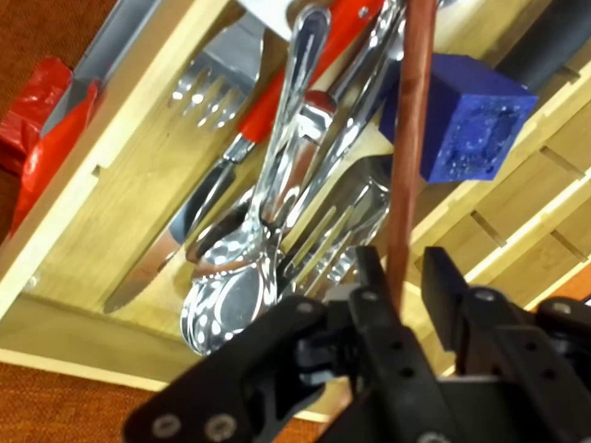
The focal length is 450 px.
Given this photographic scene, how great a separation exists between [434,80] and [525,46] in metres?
0.053

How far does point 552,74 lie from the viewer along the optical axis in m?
0.201

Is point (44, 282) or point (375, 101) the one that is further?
point (44, 282)

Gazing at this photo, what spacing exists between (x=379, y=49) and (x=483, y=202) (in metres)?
0.142

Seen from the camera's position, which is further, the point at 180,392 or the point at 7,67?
the point at 7,67

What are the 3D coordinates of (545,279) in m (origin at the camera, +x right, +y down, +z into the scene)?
(0.183, 0.042, 0.319)

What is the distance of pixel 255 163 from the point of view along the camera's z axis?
0.714 ft

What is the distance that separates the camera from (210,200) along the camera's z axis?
0.225m

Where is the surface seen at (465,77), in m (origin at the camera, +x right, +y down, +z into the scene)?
(0.073, -0.062, 0.189)

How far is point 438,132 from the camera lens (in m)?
0.186

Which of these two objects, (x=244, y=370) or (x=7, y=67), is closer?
(x=244, y=370)

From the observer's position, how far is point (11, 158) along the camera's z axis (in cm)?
31.8

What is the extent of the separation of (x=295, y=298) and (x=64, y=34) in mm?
253

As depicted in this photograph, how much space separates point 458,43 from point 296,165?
9.9 cm

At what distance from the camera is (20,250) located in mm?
187

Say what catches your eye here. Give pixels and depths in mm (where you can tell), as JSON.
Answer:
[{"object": "blue block", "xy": [474, 123], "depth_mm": 184}, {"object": "fork", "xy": [234, 51], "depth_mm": 172}, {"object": "red handle", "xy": [265, 114], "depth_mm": 197}, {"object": "wooden spoon", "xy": [412, 117]}]

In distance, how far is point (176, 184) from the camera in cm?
22.1

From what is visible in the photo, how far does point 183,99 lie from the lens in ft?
0.612
